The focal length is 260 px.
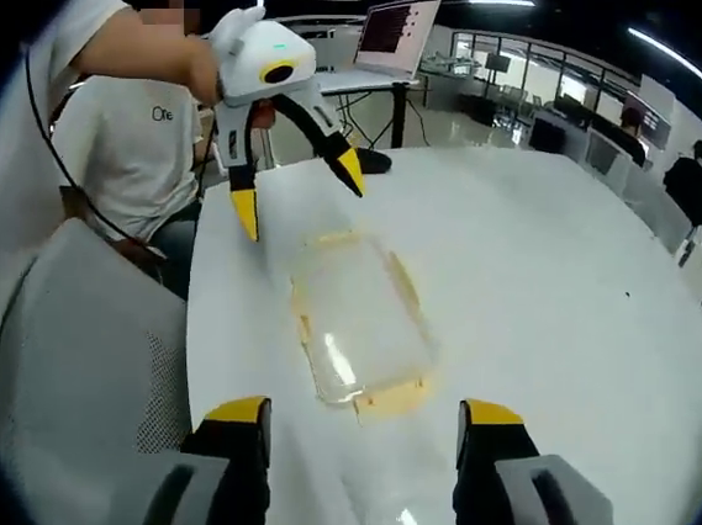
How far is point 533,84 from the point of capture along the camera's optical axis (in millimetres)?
3124

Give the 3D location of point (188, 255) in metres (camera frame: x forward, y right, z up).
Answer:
(0.522, -0.379, 0.020)

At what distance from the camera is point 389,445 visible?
0.15m

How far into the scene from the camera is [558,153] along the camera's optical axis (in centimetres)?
256.3

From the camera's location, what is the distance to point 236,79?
0.15 metres

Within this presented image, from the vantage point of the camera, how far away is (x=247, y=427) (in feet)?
0.25

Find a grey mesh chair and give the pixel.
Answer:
(75, 367)

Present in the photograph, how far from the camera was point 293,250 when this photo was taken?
0.982 feet

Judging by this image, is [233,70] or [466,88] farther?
[466,88]

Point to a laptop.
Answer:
(406, 22)

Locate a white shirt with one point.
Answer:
[130, 158]

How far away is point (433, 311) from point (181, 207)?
2.141 ft

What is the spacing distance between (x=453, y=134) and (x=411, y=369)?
348.5 cm

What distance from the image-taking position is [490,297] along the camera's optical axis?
24.9 cm

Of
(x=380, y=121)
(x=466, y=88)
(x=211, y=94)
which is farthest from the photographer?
(x=466, y=88)

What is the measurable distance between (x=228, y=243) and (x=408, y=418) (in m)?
0.29

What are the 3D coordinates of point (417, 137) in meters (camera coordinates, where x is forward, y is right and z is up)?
(2.678, 0.750, 1.449)

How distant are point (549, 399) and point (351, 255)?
0.855 feet

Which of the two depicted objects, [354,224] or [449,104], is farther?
[449,104]

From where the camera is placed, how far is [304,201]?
373 millimetres
